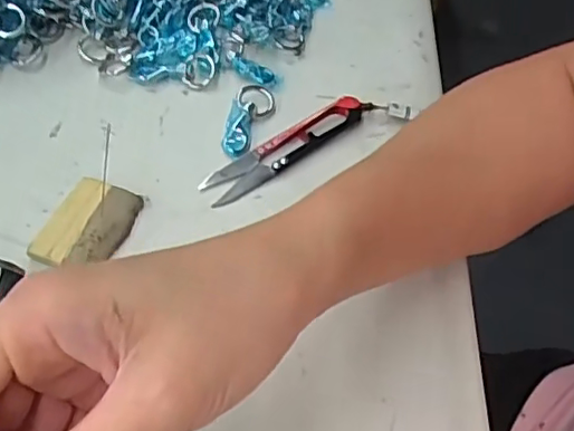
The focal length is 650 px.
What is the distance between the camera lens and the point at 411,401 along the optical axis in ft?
0.940

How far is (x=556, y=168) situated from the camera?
31.2cm

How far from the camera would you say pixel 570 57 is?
1.144ft

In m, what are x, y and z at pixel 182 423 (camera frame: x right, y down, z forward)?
(-0.029, 0.059, 0.185)

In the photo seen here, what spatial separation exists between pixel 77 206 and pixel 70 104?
0.082 metres

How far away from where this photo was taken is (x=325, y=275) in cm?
22.2

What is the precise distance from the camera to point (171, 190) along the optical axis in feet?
1.164

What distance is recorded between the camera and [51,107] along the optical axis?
0.396m

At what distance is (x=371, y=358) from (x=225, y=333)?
0.393 feet

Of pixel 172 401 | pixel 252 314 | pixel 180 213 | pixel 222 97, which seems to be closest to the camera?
pixel 172 401

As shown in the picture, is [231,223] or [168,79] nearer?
[231,223]

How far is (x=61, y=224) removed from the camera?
0.339 meters

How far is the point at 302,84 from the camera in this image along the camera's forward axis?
40.3 centimetres

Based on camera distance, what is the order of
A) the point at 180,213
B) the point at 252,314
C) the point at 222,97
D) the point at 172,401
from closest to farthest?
the point at 172,401
the point at 252,314
the point at 180,213
the point at 222,97

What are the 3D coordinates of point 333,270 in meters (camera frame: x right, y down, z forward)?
(0.016, 0.019, 0.225)

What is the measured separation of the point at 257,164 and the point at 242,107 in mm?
42

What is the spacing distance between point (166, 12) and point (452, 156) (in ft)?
0.775

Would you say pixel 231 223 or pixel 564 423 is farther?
pixel 564 423

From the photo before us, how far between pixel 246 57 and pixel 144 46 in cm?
6.8

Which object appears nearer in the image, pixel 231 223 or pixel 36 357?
pixel 36 357

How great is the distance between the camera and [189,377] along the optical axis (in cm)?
18.4

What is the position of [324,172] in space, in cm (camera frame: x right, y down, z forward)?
(2.1, -2.4, 36.6)

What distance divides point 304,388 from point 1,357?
0.476 feet
